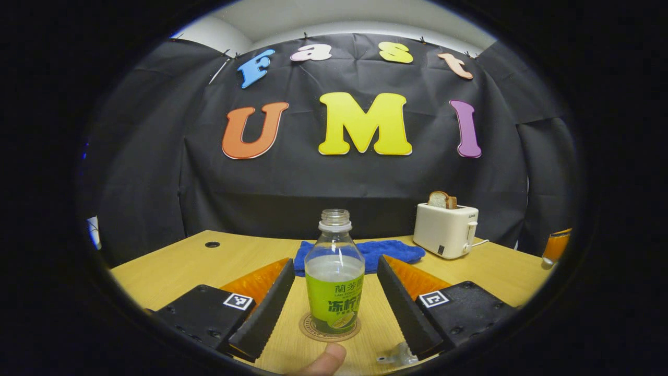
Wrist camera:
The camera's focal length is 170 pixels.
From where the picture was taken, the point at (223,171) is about 0.561 meters away.
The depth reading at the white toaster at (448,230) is 0.361 meters.
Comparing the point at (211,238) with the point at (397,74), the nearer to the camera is the point at (211,238).
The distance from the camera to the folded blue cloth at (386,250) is 0.393 meters.
